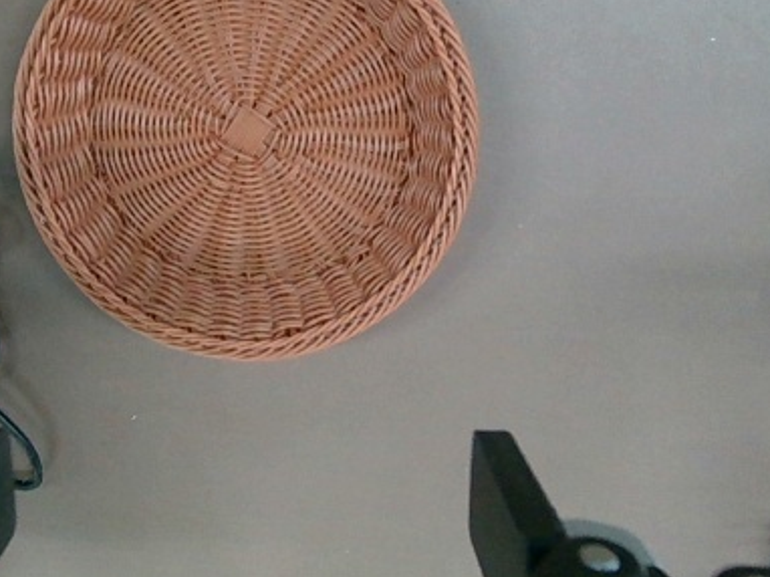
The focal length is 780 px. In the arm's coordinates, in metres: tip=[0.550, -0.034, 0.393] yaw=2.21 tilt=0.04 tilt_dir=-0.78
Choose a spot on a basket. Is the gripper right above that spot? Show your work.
Basket: at (248, 120)
Spot straight below the gripper: (308, 174)
Error right in the image: about -0.039 m
Error up in the image: about 0.038 m
Image right, in the arm's axes = (cos(yaw), sin(yaw)) = (cos(2.21), sin(2.21)) = (-0.597, 0.803)
Image up, in the arm's axes = (-sin(yaw), cos(yaw)) = (-0.803, -0.597)
Move = error right * image right + error up * image up = -0.039 * (-0.597, 0.803) + 0.038 * (-0.803, -0.597) = (-0.007, -0.054) m
New position = tip + move = (0.550, -0.034) + (-0.007, -0.054) = (0.543, -0.088) m
Length of the move = sqrt((-0.007)^2 + (-0.054)^2) = 0.054 m
Lined up (within 0.02 m)? 0.054 >= 0.02, so no
